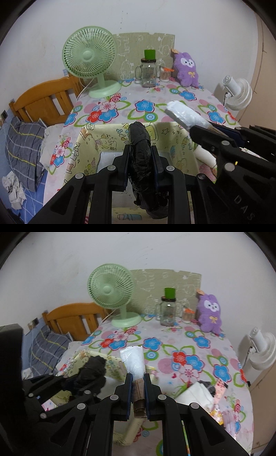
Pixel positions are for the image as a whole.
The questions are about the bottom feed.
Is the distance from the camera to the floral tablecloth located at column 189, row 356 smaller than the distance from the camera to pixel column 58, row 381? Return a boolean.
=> False
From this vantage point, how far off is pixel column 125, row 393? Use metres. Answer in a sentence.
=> Pixel column 125, row 393 lies at roughly 0.084 metres from the camera.
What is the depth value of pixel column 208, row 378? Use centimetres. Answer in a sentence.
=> In camera coordinates, pixel column 208, row 378 has a depth of 26.2 centimetres.
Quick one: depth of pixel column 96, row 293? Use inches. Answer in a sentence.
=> Measured from the camera, pixel column 96, row 293 is 15.4 inches away.
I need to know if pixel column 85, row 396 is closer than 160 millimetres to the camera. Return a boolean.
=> True
